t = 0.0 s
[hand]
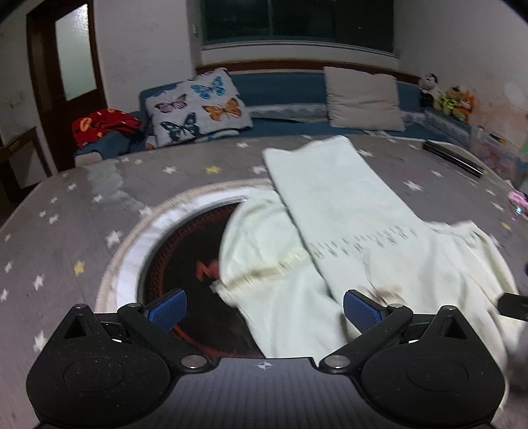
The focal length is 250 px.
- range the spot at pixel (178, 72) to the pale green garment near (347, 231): 194.1 centimeters.
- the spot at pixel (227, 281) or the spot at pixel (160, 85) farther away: The spot at pixel (160, 85).
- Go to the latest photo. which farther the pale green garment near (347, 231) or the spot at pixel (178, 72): The spot at pixel (178, 72).
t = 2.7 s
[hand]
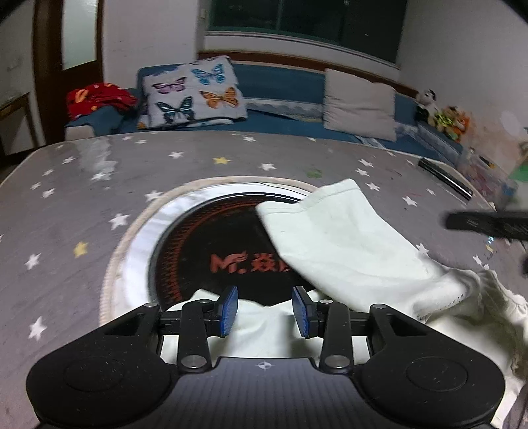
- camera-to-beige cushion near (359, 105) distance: 152.7 centimeters.
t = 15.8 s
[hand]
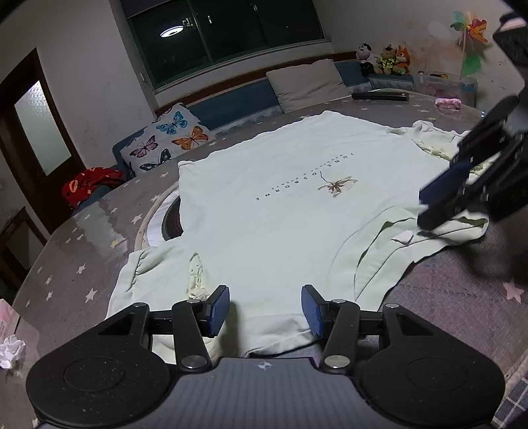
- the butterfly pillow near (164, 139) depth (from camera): 152.2 centimeters.
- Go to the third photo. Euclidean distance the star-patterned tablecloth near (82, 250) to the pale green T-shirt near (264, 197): 35.9 centimeters.
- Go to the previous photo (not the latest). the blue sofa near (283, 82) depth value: 155.0 centimeters.
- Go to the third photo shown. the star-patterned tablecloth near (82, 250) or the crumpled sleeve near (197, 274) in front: The crumpled sleeve.
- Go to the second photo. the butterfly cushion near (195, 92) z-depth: 128.9 centimeters.
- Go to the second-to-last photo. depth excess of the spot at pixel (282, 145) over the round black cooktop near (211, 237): 19.3 centimeters.
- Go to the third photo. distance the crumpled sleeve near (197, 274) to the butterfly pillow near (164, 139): 161.5 centimeters.
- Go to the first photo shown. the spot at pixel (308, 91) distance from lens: 158.6 centimeters.
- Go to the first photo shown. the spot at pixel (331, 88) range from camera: 149.0 centimeters.
